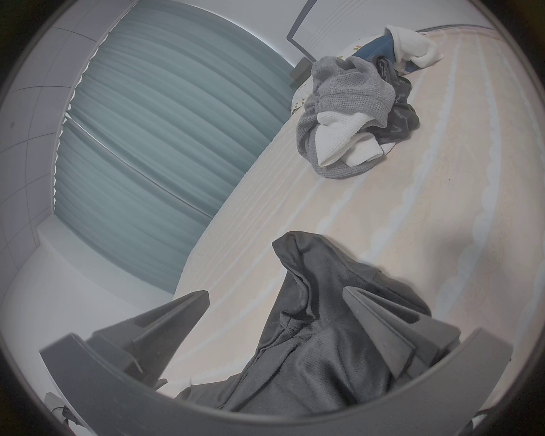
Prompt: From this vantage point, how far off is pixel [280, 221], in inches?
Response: 11.4 in

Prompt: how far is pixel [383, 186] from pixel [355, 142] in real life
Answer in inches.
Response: 2.6 in

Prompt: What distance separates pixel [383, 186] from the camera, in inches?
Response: 5.8 in

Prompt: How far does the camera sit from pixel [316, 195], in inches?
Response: 9.5 in

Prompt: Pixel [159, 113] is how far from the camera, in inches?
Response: 37.7 in

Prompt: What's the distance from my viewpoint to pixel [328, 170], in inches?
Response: 8.5 in

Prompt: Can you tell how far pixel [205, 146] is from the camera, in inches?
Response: 47.6 in

